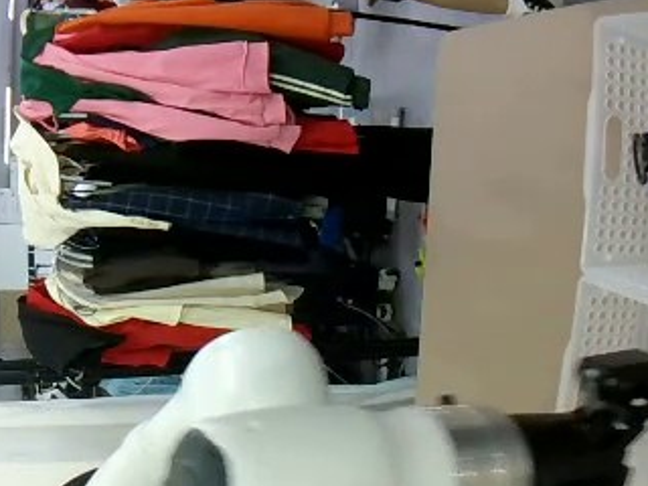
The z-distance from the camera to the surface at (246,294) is 206.0 centimeters.
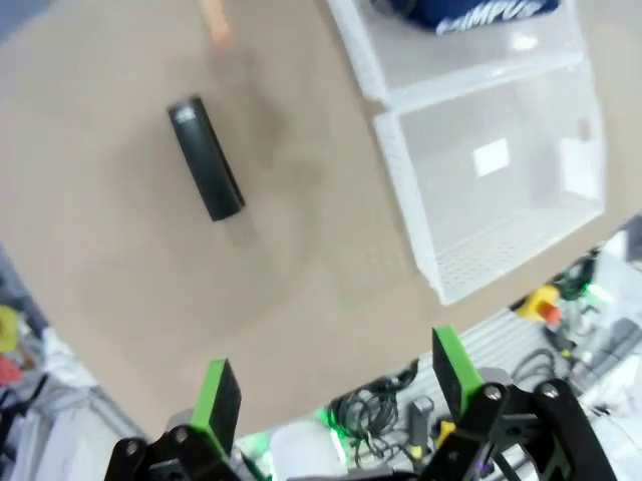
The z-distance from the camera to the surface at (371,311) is 44.2 centimeters.
